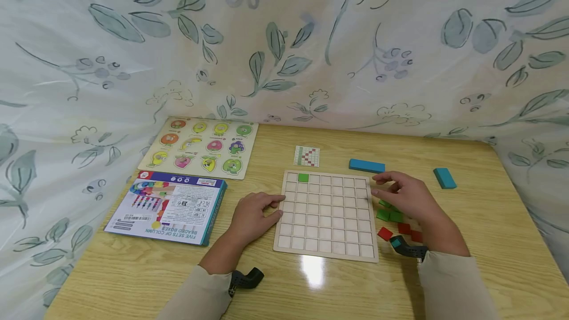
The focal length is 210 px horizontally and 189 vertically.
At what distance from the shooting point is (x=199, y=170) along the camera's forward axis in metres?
0.56

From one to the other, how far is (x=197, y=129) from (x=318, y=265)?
534mm

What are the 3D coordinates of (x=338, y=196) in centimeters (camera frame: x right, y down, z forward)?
(13.9, 10.1, 52.0)

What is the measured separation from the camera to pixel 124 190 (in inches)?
21.02

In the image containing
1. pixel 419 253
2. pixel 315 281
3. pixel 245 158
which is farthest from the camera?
pixel 245 158

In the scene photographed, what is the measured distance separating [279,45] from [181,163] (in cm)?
41.4

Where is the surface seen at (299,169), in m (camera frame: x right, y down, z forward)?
(0.046, 0.027, 0.567)

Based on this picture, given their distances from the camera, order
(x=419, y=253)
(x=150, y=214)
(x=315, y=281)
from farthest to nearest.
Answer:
(x=150, y=214) > (x=315, y=281) > (x=419, y=253)

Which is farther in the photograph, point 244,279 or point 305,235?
point 305,235

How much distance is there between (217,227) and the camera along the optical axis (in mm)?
490

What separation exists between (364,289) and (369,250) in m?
0.08

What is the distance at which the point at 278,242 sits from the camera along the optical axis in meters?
0.46

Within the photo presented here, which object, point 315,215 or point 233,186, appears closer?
point 315,215

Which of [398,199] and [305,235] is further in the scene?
[305,235]

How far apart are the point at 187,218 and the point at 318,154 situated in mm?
379

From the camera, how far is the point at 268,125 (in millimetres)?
652

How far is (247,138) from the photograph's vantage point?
24.79 inches

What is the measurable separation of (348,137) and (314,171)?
0.567ft

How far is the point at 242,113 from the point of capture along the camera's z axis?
61.5 cm

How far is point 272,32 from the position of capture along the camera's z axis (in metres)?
0.40

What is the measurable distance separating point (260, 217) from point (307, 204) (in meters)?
0.13

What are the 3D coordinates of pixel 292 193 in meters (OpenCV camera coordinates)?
(0.023, 0.093, 0.526)

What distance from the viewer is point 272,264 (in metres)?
0.44
